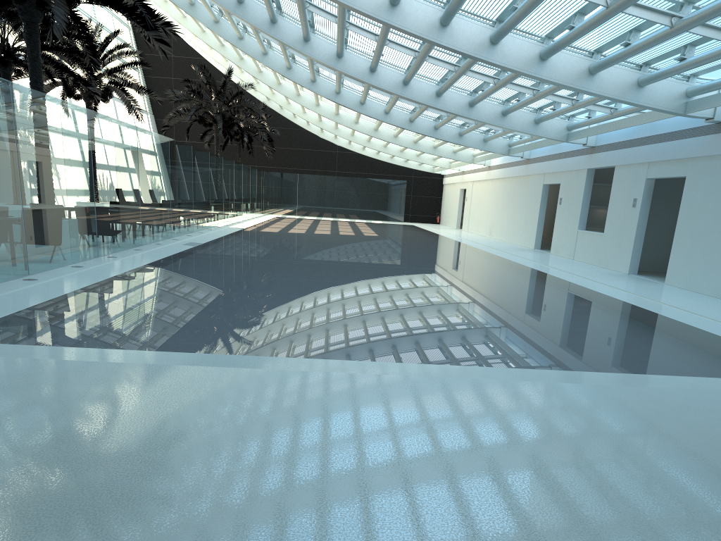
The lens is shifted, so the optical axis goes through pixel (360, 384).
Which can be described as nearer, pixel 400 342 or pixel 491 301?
pixel 400 342

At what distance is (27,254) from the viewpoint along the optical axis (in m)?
9.11

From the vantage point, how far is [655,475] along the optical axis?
351 centimetres

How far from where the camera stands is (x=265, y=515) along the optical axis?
2.80 m

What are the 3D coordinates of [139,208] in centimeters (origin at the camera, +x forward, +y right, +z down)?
(1431, -515, -410)

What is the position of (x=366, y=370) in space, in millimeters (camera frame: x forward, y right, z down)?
(5346, 52, -121)

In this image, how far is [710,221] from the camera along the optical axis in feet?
39.3

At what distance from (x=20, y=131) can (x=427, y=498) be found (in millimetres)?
8730

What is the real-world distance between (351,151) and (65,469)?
40578mm

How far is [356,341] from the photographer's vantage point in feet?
21.3

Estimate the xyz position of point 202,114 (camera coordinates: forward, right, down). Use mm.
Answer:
(28702, -7391, -12634)

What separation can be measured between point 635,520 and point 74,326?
5.63m

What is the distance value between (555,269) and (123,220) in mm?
10315

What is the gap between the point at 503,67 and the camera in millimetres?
11293

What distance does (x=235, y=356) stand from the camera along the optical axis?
559cm

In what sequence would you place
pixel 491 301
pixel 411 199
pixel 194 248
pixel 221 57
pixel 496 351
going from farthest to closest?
pixel 411 199, pixel 221 57, pixel 194 248, pixel 491 301, pixel 496 351

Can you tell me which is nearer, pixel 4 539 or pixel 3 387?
pixel 4 539

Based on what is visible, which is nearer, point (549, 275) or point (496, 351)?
point (496, 351)

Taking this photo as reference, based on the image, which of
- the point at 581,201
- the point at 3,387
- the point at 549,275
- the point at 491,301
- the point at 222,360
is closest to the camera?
the point at 3,387

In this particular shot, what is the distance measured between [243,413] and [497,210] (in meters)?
25.9

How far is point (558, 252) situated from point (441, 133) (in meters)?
6.74

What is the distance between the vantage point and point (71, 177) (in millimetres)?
10507

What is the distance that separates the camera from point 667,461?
3709 millimetres
